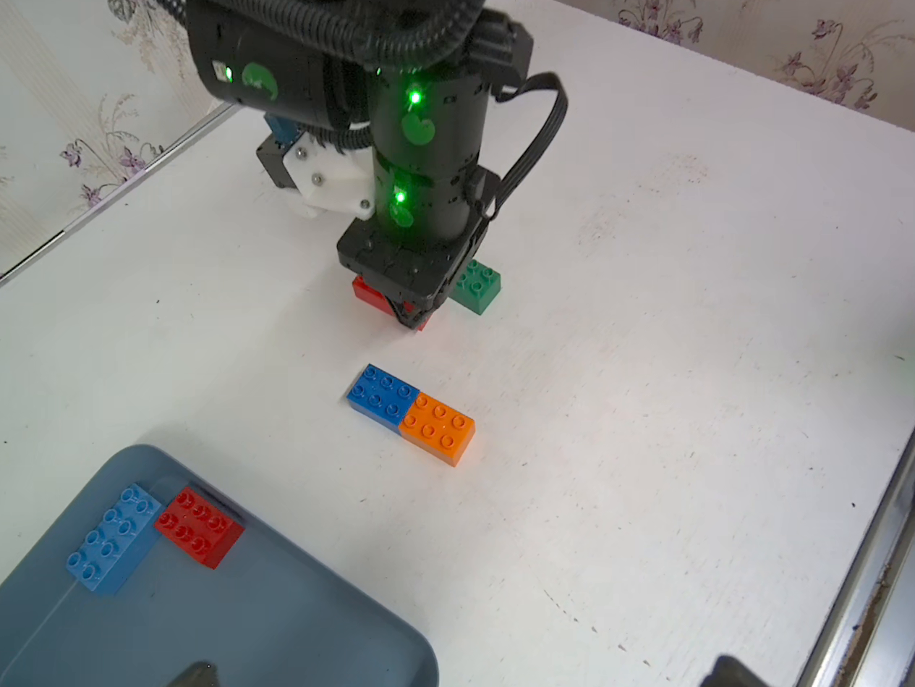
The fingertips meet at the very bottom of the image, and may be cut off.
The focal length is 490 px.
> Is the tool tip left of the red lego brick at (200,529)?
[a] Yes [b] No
[b] No
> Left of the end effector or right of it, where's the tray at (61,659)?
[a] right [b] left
[b] left
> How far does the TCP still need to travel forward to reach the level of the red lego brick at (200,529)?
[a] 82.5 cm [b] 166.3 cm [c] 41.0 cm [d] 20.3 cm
[d] 20.3 cm
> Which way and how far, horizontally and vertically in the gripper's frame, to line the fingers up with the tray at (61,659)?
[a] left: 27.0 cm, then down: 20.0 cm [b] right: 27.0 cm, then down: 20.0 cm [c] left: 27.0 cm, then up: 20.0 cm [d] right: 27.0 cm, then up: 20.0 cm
[a] left: 27.0 cm, then down: 20.0 cm
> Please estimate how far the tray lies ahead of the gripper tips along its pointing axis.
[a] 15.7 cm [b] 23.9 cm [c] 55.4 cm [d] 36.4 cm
[a] 15.7 cm
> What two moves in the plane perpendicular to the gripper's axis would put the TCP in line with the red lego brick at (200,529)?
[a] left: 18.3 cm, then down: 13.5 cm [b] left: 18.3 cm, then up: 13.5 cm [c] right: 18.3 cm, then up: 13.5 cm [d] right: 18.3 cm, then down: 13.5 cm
[a] left: 18.3 cm, then down: 13.5 cm
